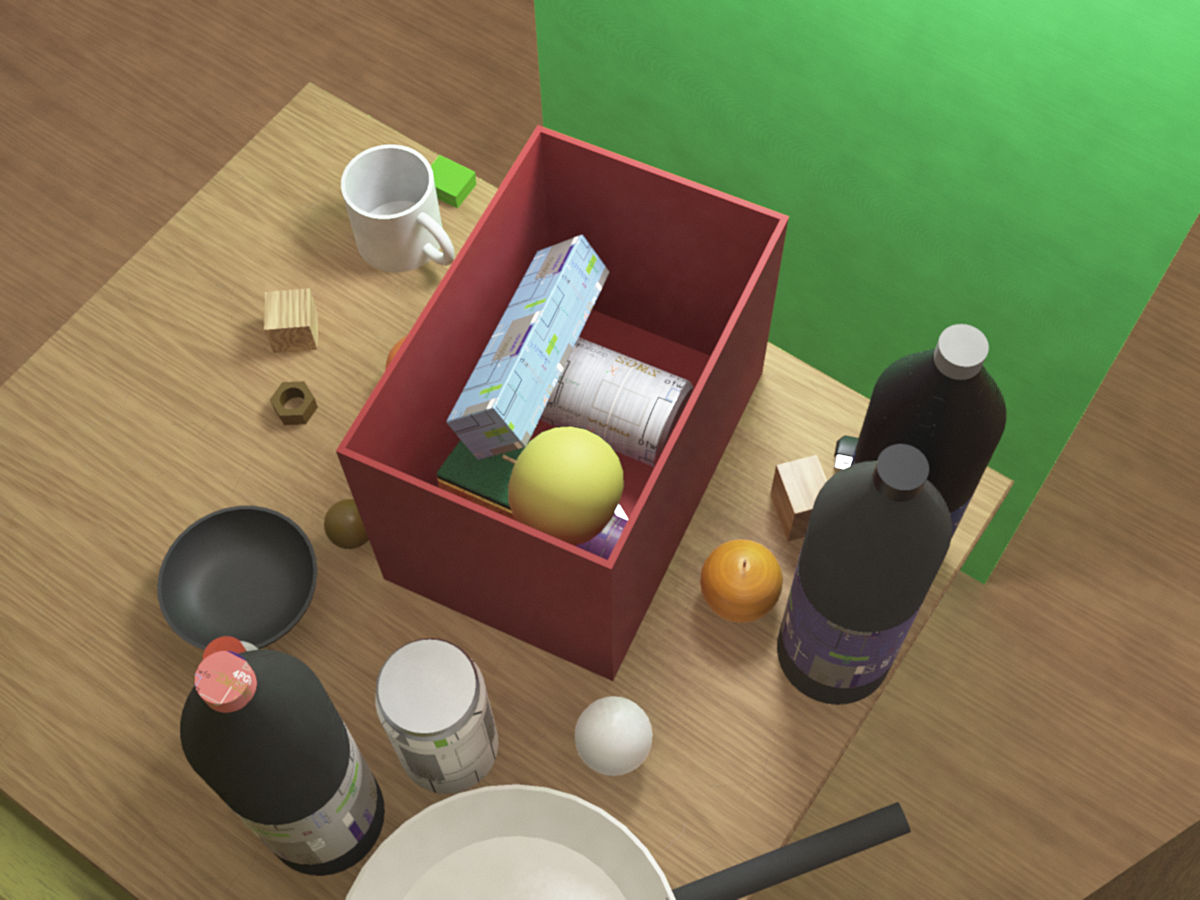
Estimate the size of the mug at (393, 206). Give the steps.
True size ≈ 10.9 cm
Edge pixels: (377, 146), (411, 269)
Size in the image = sqrt((411 - 377)^2 + (269 - 146)^2) = 128 px
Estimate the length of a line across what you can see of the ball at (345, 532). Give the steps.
True size ≈ 3.7 cm
Edge pixels: (335, 503), (351, 548)
Size in the image = sqrt((351 - 335)^2 + (548 - 503)^2) = 48 px
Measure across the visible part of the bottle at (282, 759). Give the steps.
True size ≈ 8.5 cm
Edge pixels: (231, 808), (335, 709)
Size in the image = sqrt((335 - 231)^2 + (808 - 709)^2) = 144 px
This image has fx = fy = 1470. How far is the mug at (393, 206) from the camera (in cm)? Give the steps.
Depth = focal length * true size / size in the image = 1470 * 10.9 / 128 = 125.2 cm
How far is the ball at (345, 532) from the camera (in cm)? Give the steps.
Depth = focal length * true size / size in the image = 1470 * 3.7 / 48 = 113.3 cm
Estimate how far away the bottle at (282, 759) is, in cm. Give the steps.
Depth = focal length * true size / size in the image = 1470 * 8.5 / 144 = 86.8 cm
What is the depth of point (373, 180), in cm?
129.0
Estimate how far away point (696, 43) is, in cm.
159.7
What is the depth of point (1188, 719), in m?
2.053
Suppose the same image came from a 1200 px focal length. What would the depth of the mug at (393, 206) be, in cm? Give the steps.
Depth = focal length * true size / size in the image = 1200 * 10.9 / 128 = 102.2 cm
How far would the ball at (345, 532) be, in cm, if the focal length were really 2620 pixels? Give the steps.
Depth = focal length * true size / size in the image = 2620 * 3.7 / 48 = 202.0 cm
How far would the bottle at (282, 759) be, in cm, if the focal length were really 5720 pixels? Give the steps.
Depth = focal length * true size / size in the image = 5720 * 8.5 / 144 = 337.6 cm
